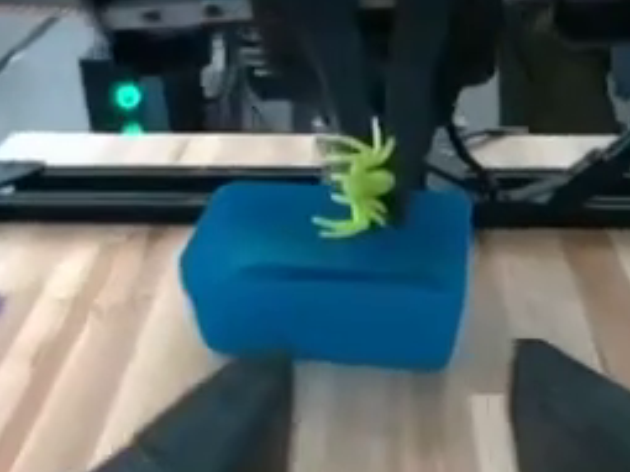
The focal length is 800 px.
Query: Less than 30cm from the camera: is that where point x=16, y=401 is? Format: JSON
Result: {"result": false}
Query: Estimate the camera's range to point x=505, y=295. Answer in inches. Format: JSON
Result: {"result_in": 23.2}
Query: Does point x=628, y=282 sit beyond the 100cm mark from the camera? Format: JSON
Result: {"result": false}
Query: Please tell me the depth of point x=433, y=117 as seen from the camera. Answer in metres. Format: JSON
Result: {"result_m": 0.212}
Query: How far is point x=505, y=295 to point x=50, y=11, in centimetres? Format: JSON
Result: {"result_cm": 431.6}
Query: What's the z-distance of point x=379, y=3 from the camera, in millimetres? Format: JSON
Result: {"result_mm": 235}
